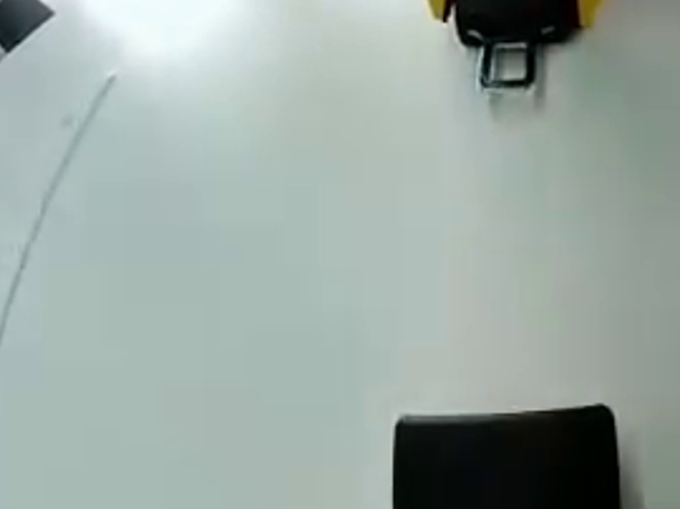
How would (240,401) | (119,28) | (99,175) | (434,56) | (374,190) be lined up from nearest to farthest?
(240,401) → (374,190) → (434,56) → (99,175) → (119,28)

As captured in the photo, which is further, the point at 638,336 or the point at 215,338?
the point at 215,338

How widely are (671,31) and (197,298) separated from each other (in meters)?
0.223

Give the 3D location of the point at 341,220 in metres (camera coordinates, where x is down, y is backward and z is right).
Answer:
(-0.012, -0.191, 0.000)

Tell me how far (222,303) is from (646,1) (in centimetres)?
22.6

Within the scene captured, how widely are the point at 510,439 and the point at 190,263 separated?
0.507 ft

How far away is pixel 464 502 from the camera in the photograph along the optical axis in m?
0.093

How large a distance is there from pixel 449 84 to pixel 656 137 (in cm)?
8.5

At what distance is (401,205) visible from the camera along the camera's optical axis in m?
0.184

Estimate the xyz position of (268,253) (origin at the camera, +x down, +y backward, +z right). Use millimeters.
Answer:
(-1, -197, -27)

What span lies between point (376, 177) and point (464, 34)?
81 millimetres

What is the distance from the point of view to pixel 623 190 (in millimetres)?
155

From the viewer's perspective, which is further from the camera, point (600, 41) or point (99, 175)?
point (99, 175)

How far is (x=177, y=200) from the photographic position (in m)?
0.239

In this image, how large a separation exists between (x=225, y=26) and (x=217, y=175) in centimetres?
14.6

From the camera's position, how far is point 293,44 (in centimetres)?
27.4

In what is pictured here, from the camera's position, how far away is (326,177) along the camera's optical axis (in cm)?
20.6

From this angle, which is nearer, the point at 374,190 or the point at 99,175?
the point at 374,190

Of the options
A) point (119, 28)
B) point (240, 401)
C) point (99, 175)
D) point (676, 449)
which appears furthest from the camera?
point (119, 28)

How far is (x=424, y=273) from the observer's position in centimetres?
16.6

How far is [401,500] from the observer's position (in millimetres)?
99

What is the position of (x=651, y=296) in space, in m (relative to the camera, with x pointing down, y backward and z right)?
(0.009, -0.133, 0.087)

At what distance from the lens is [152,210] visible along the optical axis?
0.244m
